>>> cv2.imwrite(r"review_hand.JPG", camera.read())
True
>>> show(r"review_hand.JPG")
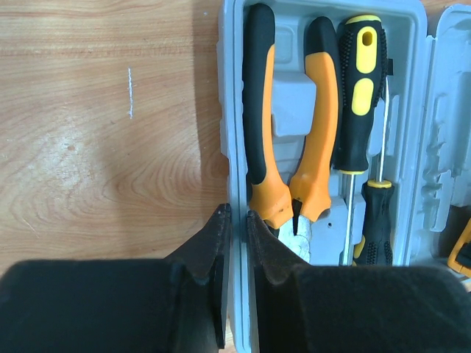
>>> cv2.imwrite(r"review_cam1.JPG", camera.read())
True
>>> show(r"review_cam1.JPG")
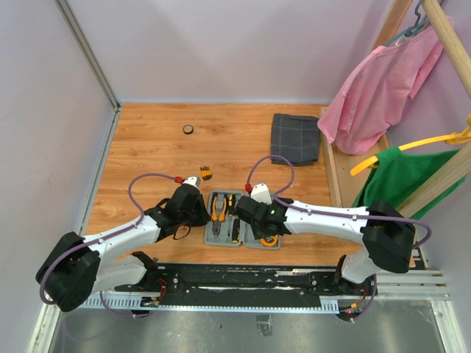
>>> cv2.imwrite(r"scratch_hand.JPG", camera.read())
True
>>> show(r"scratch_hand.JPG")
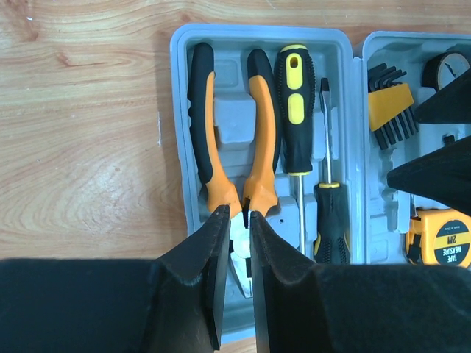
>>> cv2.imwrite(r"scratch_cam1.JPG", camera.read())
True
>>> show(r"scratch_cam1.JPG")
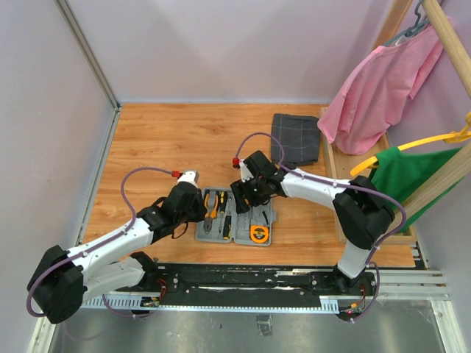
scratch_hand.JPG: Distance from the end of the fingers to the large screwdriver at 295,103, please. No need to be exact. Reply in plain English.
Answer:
Distance is 0.08m.
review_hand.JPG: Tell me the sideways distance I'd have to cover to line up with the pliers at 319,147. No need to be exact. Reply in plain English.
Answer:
0.04m to the right, roughly.
